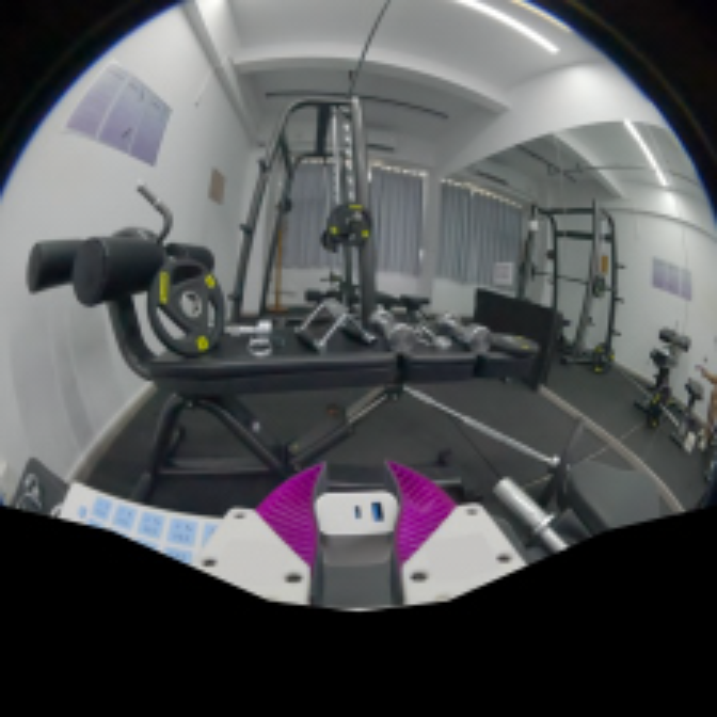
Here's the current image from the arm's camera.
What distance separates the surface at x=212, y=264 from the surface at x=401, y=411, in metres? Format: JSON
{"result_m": 1.276}
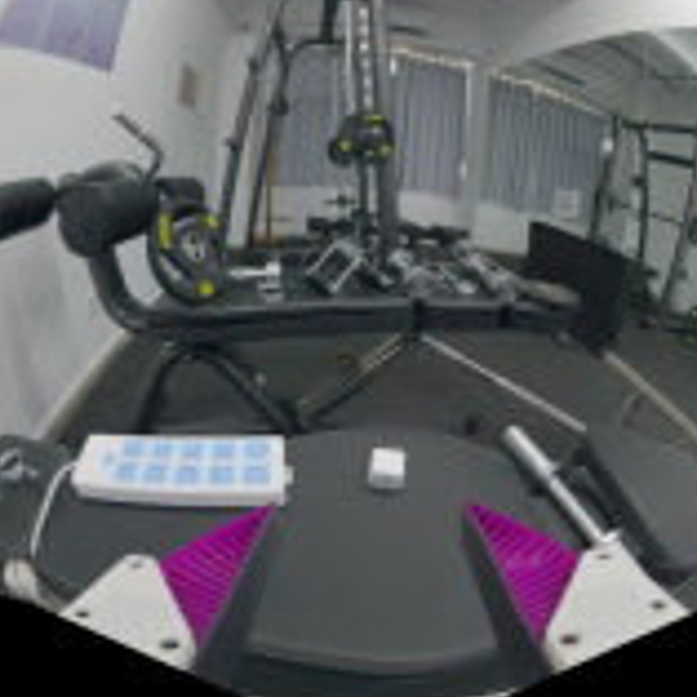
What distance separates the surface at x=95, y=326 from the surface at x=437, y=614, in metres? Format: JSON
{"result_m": 1.818}
